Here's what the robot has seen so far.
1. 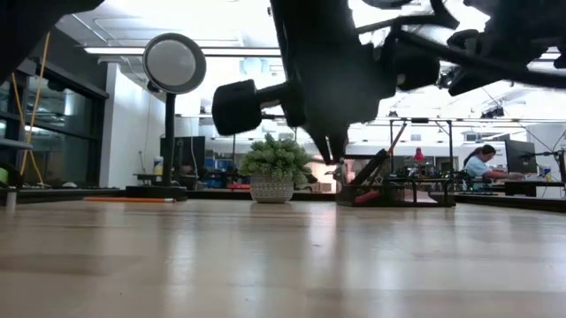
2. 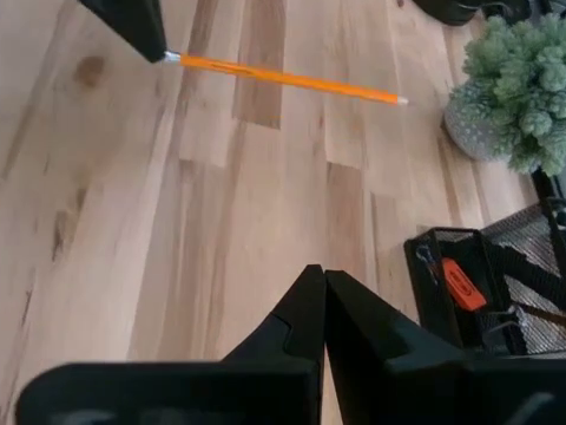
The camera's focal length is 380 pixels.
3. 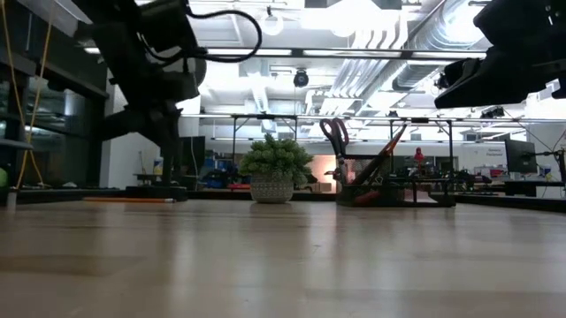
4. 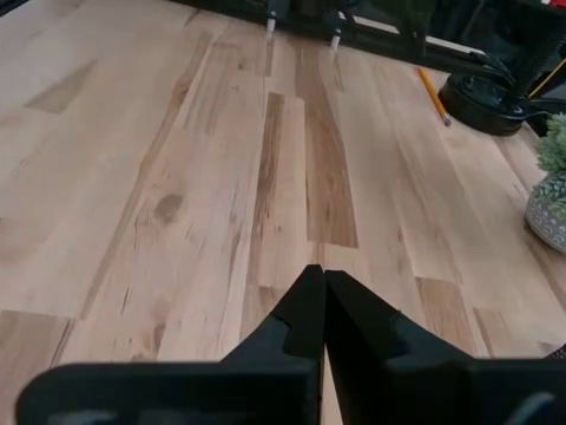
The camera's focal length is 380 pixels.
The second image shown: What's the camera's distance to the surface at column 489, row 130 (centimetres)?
36.1
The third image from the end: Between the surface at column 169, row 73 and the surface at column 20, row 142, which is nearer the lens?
surface at column 20, row 142
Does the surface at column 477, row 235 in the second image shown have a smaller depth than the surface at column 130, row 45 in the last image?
Yes
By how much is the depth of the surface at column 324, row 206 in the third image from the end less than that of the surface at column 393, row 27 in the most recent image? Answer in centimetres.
36.2
